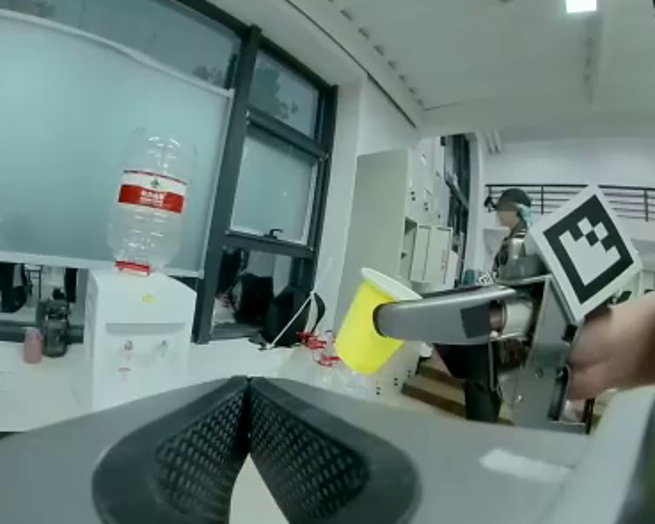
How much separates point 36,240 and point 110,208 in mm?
404

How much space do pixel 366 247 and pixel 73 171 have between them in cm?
183.6

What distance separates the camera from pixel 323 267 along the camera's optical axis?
2.119 meters

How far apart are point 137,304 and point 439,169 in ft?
13.778

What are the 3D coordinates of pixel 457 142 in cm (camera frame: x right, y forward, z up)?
(296.2, 571.7, 254.6)

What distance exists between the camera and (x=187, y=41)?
47.32 inches

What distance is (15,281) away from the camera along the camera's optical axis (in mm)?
861

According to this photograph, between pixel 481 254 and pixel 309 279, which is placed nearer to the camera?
pixel 309 279

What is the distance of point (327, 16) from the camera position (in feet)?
5.272

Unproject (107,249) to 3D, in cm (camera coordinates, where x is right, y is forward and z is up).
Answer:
(-107.8, 103.2, 5.9)

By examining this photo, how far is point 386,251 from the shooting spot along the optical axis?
1860mm

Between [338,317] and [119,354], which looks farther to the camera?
[338,317]

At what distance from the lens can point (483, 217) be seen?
21.344ft

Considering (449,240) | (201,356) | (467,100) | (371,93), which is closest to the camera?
(201,356)

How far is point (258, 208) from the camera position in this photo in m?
1.749

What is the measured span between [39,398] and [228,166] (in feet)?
4.819

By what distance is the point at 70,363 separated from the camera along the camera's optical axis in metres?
0.753

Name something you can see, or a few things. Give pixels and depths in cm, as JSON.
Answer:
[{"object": "cup", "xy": [370, 322], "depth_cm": 22.0}]
